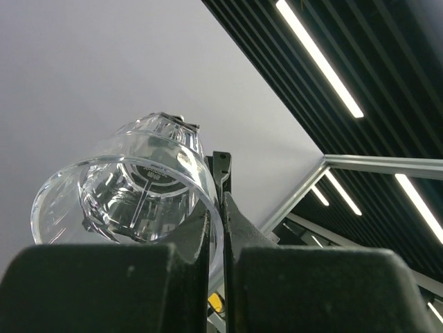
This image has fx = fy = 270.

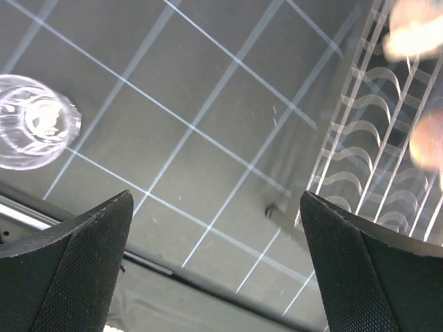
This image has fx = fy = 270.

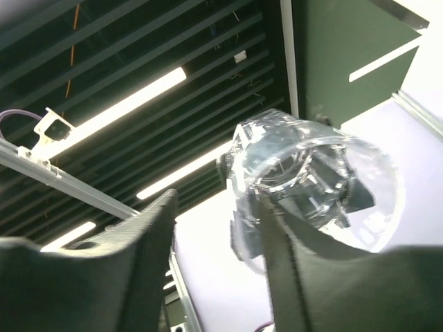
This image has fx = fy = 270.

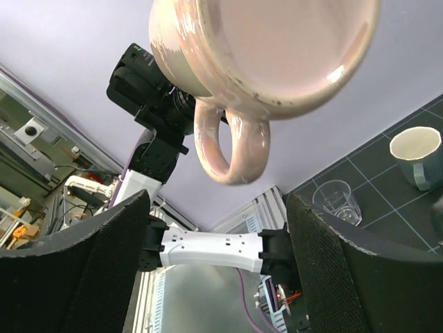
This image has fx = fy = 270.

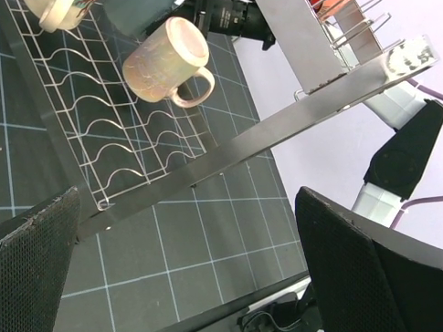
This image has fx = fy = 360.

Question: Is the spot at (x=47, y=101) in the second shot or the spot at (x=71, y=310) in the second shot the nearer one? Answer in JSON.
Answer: {"value": "spot at (x=71, y=310) in the second shot"}

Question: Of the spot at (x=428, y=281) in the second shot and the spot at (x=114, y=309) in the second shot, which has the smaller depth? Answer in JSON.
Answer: {"value": "spot at (x=428, y=281) in the second shot"}

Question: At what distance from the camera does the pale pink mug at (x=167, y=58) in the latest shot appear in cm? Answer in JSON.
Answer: {"value_cm": 49.9}

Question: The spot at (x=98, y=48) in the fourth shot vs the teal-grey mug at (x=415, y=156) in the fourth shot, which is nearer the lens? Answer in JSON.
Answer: {"value": "teal-grey mug at (x=415, y=156) in the fourth shot"}

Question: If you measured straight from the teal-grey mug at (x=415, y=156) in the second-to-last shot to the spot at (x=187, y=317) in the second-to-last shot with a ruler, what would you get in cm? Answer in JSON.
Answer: {"value_cm": 66.1}

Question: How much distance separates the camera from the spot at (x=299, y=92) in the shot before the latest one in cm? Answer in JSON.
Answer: {"value_cm": 10.6}

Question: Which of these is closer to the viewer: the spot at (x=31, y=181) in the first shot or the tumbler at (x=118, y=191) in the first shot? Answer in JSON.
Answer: {"value": "tumbler at (x=118, y=191) in the first shot"}

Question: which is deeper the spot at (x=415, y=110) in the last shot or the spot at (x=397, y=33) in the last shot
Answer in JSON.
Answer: {"value": "spot at (x=397, y=33) in the last shot"}

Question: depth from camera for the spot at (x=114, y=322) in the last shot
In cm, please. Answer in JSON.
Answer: {"value_cm": 44.0}

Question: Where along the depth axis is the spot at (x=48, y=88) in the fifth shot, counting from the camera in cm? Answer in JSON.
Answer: {"value_cm": 49.1}

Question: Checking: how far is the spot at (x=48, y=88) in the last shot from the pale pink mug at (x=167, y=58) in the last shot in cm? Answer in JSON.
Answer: {"value_cm": 17.5}

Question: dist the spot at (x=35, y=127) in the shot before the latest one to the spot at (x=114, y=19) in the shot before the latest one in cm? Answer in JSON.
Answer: {"value_cm": 32.0}

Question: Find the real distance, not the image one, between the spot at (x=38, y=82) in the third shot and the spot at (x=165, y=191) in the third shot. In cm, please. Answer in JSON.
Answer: {"value_cm": 150.6}

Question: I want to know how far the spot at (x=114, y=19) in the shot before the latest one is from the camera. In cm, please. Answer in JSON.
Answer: {"value_cm": 56.3}

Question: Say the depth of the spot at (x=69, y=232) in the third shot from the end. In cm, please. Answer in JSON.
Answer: {"value_cm": 261.8}

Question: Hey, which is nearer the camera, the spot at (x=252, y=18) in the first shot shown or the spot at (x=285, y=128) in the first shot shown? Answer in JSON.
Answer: {"value": "spot at (x=285, y=128) in the first shot shown"}

